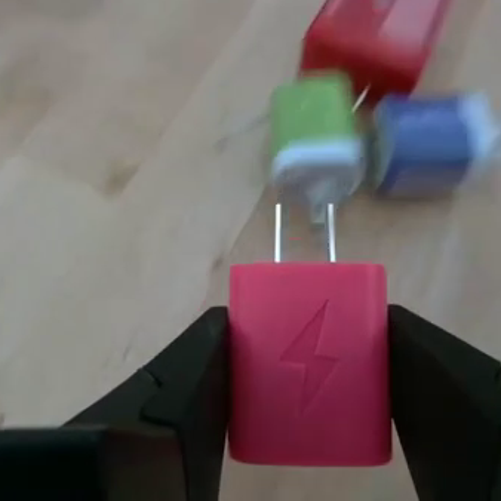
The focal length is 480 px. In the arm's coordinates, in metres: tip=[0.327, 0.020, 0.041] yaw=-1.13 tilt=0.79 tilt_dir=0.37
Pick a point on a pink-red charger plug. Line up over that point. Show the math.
Pink-red charger plug: pixel (309, 359)
Going straight down, the gripper lands at: (301, 323)
Gap right in the image ≈ -0.001 m
Gap up in the image ≈ -0.012 m
Image right, in the arm's axes = (cos(yaw), sin(yaw)) = (cos(-1.13), sin(-1.13)) = (0.427, -0.904)
Image up, in the arm's axes = (-sin(yaw), cos(yaw)) = (0.904, 0.427)
Move = gap right · image right + gap up · image up = -0.001 · (0.427, -0.904) + (-0.012) · (0.904, 0.427) = (-0.011, -0.004) m
Target = tip + move = (0.327, 0.020) + (-0.011, -0.004) = (0.316, 0.016) m
Length of the move = √((-0.011)² + (-0.004)²) = 0.012 m
Lined up to begin with (within 0.02 m)? 0.012 < 0.02, so yes
